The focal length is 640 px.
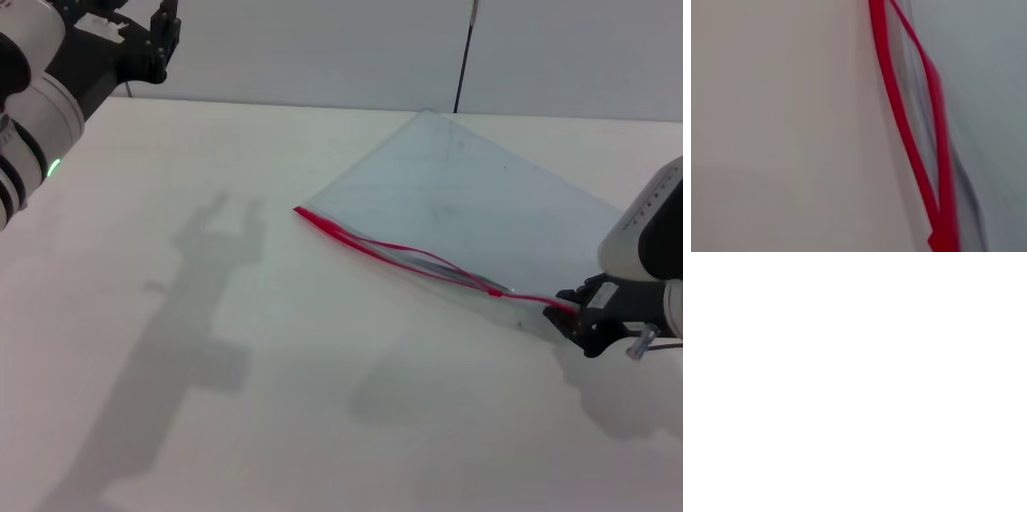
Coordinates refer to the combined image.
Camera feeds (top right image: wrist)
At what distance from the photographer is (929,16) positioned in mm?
303

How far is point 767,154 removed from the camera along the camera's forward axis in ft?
0.820

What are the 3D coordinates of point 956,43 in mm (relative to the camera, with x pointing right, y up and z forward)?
(45, 38, 295)

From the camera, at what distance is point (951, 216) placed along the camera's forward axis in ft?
0.797

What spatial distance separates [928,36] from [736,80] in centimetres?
8.9

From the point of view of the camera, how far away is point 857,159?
25.3 cm

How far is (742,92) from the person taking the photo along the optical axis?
0.871 ft

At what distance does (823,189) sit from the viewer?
24.4 centimetres

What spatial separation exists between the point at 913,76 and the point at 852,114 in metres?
0.035

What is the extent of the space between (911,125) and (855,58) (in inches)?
1.62

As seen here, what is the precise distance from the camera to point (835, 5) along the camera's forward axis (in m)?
0.300

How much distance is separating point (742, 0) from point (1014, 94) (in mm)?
128

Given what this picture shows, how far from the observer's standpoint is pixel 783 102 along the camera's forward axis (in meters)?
0.265

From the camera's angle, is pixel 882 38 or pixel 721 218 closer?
pixel 721 218

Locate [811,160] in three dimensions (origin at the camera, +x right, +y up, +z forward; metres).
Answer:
(-0.018, -0.014, 0.250)

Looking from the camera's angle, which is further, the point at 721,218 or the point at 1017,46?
the point at 1017,46
